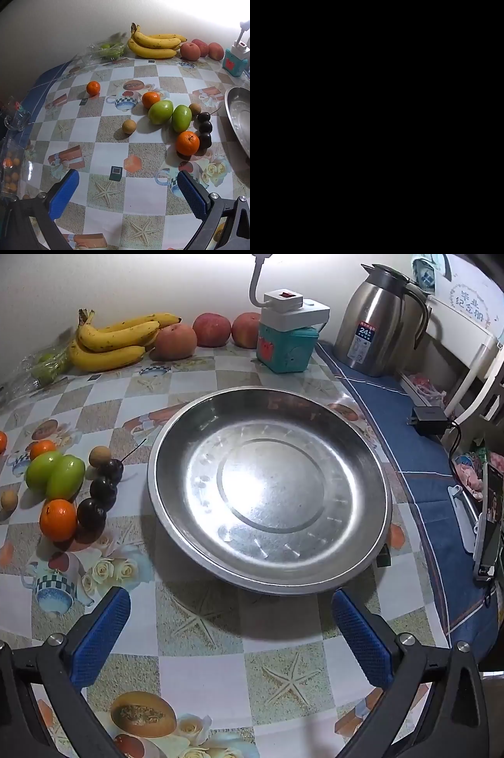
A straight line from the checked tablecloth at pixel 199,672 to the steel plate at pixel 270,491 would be 17.3 centimetres long.
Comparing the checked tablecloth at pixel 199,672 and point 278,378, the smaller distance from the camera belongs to the checked tablecloth at pixel 199,672.
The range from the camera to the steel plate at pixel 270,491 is 23.1 centimetres.
